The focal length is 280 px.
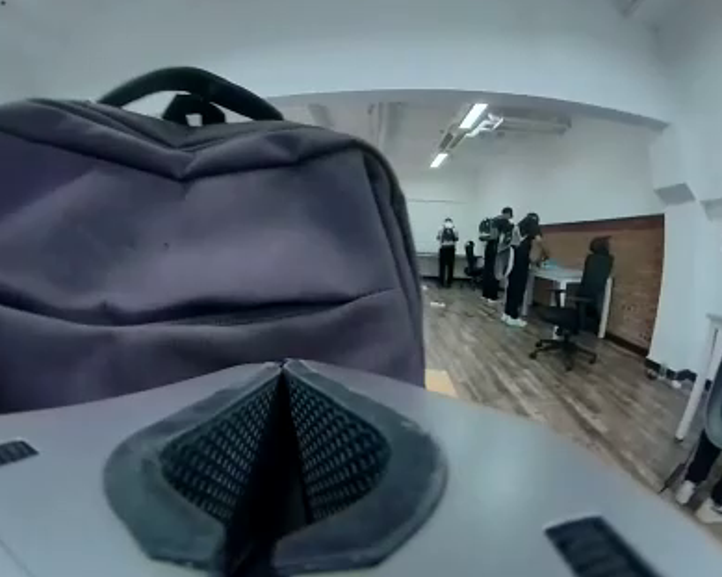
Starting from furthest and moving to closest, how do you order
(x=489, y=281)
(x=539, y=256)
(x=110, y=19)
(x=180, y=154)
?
1. (x=489, y=281)
2. (x=539, y=256)
3. (x=110, y=19)
4. (x=180, y=154)

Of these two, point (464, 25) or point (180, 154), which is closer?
point (180, 154)

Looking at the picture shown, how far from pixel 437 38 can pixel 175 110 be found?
2447 mm

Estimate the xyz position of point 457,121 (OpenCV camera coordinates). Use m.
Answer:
(1.649, -2.509, 3.981)

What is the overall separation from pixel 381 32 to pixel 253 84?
3.787 feet

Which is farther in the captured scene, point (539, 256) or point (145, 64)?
point (539, 256)

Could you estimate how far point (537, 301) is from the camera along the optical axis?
453.3cm

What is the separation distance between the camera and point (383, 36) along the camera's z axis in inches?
66.58

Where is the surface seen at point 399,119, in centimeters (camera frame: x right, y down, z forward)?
(83.7, -296.8, 457.1)

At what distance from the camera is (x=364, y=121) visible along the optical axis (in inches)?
184.29

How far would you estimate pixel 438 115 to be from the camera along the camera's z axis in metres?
4.347

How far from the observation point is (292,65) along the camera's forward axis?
5.793ft

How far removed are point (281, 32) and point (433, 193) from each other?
15.570 ft

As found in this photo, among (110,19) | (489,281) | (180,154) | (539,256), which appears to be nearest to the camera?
(180,154)

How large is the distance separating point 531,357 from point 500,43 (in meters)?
2.797

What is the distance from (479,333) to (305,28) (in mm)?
3689

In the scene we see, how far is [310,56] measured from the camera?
174.4 cm

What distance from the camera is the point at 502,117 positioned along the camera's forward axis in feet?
11.072

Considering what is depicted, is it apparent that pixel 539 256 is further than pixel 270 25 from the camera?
Yes

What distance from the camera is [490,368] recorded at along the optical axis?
8.493 feet

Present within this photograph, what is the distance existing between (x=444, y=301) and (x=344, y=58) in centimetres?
414.4

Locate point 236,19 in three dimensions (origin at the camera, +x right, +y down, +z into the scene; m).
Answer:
(-0.985, -2.390, 1.610)

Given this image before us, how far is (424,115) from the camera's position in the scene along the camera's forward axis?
440.3 centimetres
